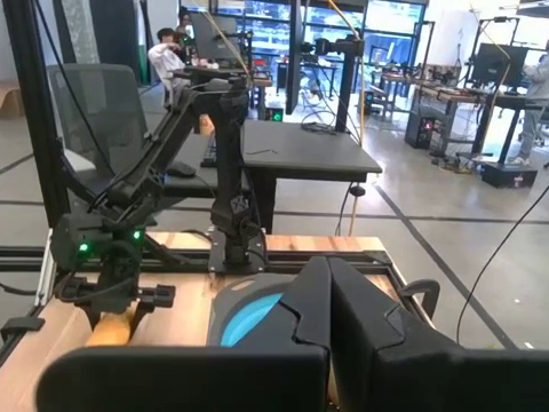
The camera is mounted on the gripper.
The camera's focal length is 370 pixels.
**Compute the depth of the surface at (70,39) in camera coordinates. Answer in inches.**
176.7

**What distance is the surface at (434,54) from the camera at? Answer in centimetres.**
513.9

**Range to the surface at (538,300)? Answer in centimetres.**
224.2

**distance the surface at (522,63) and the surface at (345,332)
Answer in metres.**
5.023

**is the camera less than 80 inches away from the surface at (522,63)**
nope

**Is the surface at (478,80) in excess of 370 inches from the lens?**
nope

